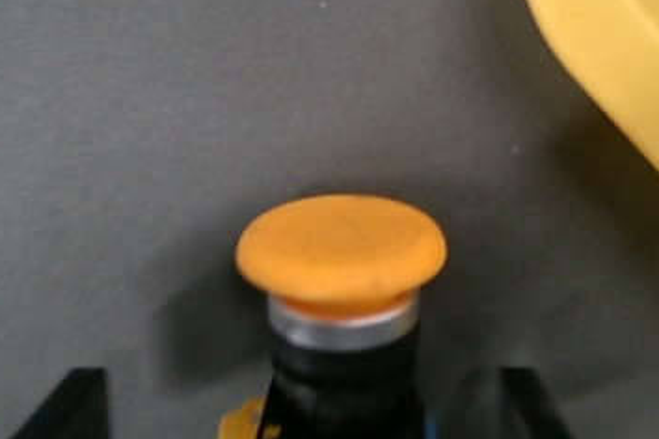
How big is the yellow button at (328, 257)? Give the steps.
True span ≈ 3.8 cm
Endpoints: (237, 257), (445, 257)
Span in pixels = 445 - 237 = 208 px
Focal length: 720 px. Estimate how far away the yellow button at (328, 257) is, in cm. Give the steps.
Depth = focal length * true span / span in pixels = 720 * 3.8 / 208 = 13.2 cm
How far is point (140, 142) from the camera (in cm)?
15.0
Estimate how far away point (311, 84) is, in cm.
14.6
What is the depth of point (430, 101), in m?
0.15
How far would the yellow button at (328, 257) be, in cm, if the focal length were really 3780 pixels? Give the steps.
Depth = focal length * true span / span in pixels = 3780 * 3.8 / 208 = 69.1 cm
